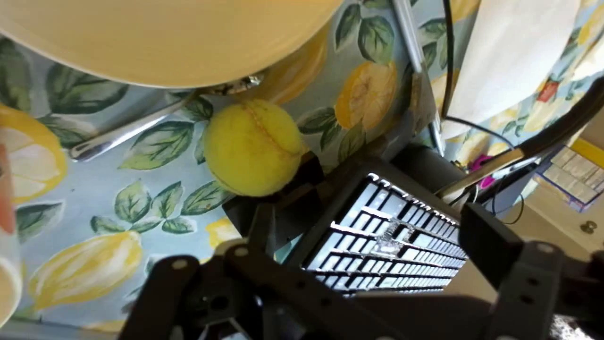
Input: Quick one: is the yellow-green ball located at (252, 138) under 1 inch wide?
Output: no
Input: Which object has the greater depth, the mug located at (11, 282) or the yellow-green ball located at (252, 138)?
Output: the yellow-green ball
